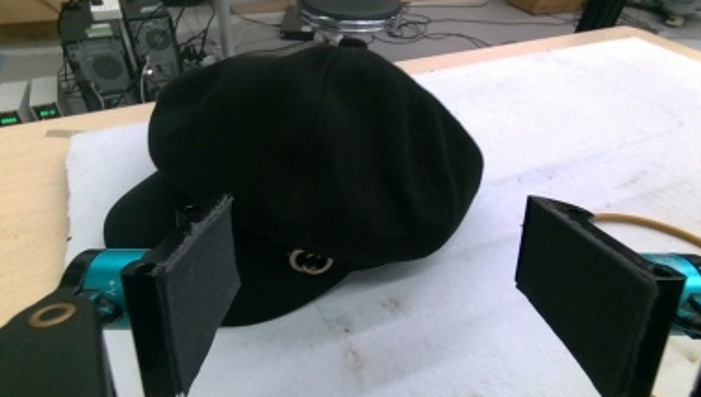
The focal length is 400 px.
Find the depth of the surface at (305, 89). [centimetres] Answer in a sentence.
From the lens, the surface at (305, 89) is about 20.9 centimetres away.

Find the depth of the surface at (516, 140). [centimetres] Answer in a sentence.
From the lens, the surface at (516, 140) is about 39.4 centimetres away.

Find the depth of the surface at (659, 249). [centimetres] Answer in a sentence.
From the lens, the surface at (659, 249) is about 30.0 centimetres away.

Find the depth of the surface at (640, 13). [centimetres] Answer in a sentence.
From the lens, the surface at (640, 13) is about 296.4 centimetres away.

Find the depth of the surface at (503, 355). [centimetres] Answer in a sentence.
From the lens, the surface at (503, 355) is about 22.8 centimetres away.

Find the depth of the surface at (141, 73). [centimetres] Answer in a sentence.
From the lens, the surface at (141, 73) is about 134.1 centimetres away.

